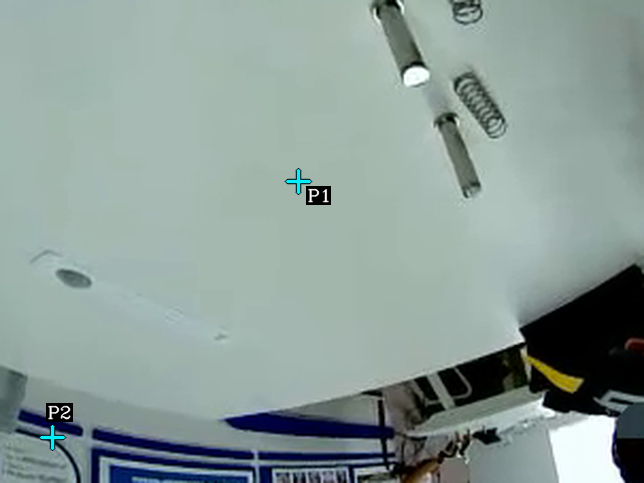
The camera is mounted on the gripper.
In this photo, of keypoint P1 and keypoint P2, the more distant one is keypoint P2.
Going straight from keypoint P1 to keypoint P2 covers 83.8 in.
